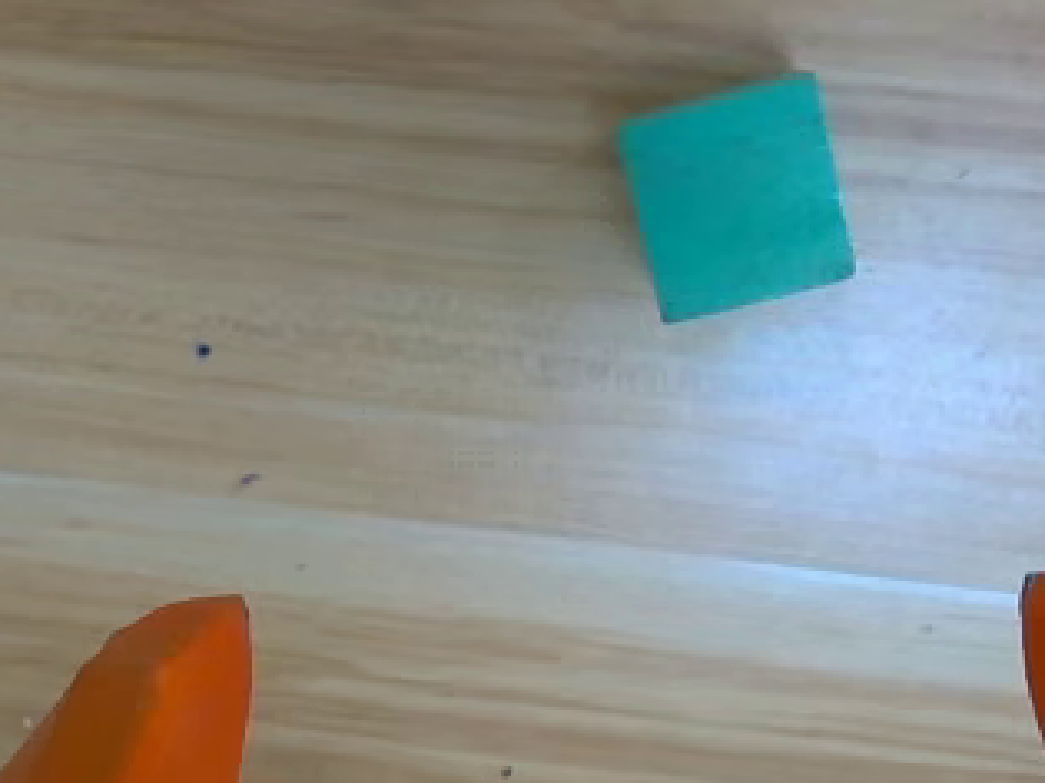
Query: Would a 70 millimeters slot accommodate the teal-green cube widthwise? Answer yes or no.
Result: yes
